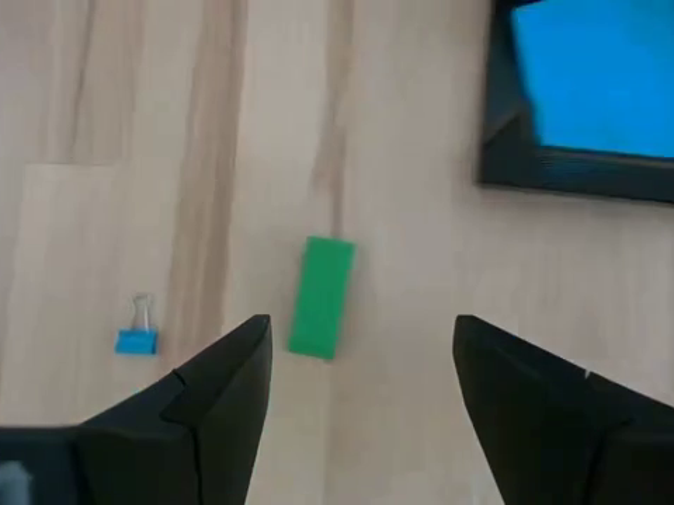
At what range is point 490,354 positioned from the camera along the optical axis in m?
0.087

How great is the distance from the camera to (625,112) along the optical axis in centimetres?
19.2

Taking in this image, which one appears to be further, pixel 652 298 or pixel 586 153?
pixel 652 298

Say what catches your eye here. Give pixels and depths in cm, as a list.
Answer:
- blue binder clip (136,337): 18.7 cm
- small green eraser (319,296): 18.4 cm

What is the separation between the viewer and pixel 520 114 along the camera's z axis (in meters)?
0.192

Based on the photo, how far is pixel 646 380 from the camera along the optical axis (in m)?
0.193

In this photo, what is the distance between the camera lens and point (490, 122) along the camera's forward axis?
19.9 centimetres

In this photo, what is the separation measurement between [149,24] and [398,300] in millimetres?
169

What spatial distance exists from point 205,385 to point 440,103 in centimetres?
17.3

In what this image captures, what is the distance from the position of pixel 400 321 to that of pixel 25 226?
17.0 cm

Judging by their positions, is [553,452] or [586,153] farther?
[586,153]

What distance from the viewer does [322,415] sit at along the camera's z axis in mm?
189

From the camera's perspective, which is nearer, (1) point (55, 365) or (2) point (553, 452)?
(2) point (553, 452)

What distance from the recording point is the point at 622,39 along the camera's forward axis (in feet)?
0.649

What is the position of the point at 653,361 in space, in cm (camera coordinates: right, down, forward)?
(13.2, 4.6, 19.4)

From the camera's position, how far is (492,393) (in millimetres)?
87

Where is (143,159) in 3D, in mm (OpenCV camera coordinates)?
(-86, -42, 198)

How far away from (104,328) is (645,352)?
0.753 feet
